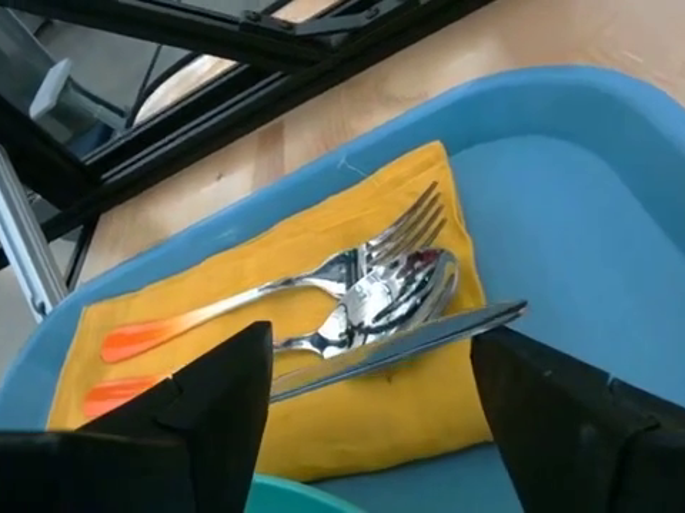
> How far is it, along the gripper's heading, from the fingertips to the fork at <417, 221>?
76 millimeters
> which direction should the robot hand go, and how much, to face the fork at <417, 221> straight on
24 millimeters to the right, then 7 millimeters up
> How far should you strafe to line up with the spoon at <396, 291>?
14 millimeters to the right
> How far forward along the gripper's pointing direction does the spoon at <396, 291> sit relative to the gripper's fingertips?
55 millimeters
